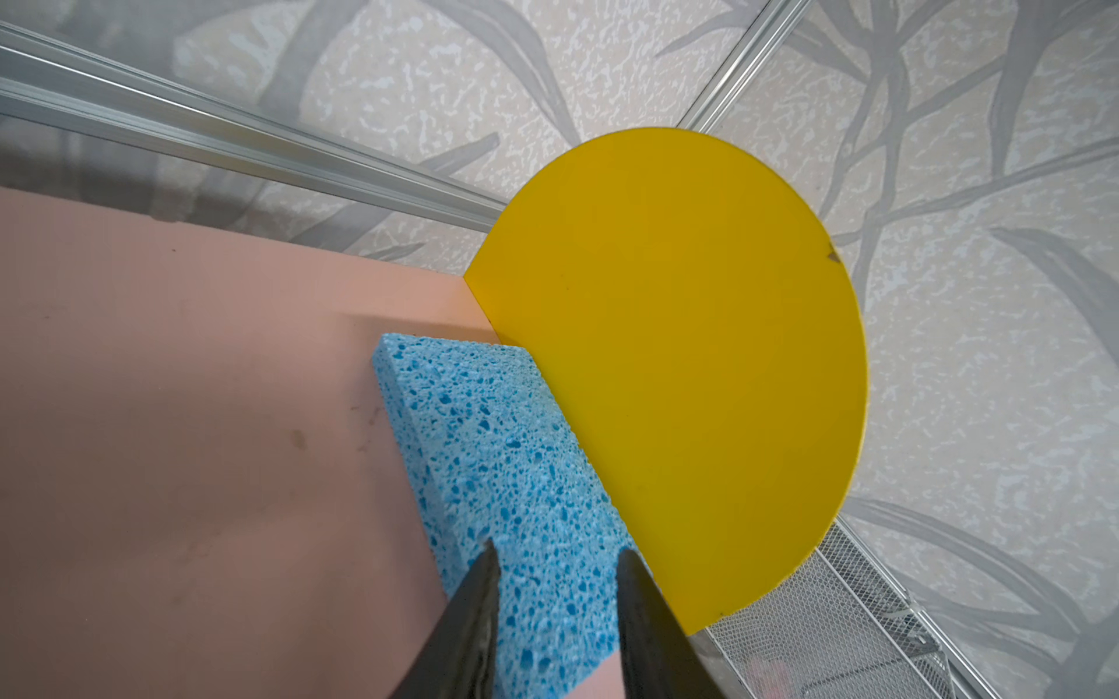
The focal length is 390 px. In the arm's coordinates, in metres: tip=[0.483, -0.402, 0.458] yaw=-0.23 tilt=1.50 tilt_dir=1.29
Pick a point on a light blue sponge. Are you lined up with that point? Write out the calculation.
Light blue sponge: pixel (503, 448)
Where the gripper would land if it went straight down: (473, 644)
Offset right in the picture ≈ -0.007 m (measured parallel to the ground, though from here the point appears right of the landing spot)
Offset up in the picture ≈ 0.053 m
Picture right, in the arm's axes = (cos(yaw), sin(yaw)) = (cos(-0.23), sin(-0.23)) = (0.974, -0.228)
Picture up, in the arm's axes = (-sin(yaw), cos(yaw)) = (0.228, 0.974)
Move = offset right × picture right + offset up × picture up = -0.007 × (0.974, -0.228) + 0.053 × (0.228, 0.974) = (0.005, 0.053) m
Goal = tip + move = (0.483, -0.402) + (0.005, 0.053) = (0.488, -0.349) m
Length of the move = √(0.005² + 0.053²) = 0.053 m
Lined up (within 0.02 m)? 0.053 ≥ 0.02, so no
